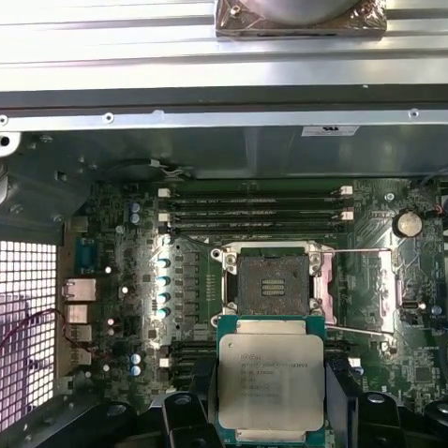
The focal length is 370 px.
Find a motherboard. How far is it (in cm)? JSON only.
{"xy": [172, 255], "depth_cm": 31.3}
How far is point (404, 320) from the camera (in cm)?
30.5
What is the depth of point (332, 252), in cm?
30.9
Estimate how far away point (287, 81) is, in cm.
34.0
